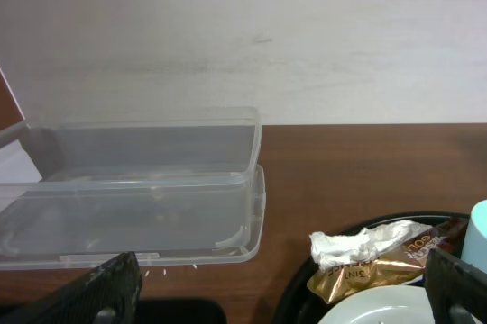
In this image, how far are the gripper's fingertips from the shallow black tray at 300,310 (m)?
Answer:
Close to 0.183 meters.
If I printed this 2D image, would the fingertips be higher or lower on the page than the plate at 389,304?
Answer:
In the 2D image, the fingertips appear higher than the plate at 389,304.
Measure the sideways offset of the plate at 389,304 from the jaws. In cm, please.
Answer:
9.0 centimeters right.
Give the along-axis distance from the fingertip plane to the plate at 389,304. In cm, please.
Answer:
Something like 10.1 centimeters.
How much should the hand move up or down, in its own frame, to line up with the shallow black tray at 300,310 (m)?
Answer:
You'd move 0.153 meters down.
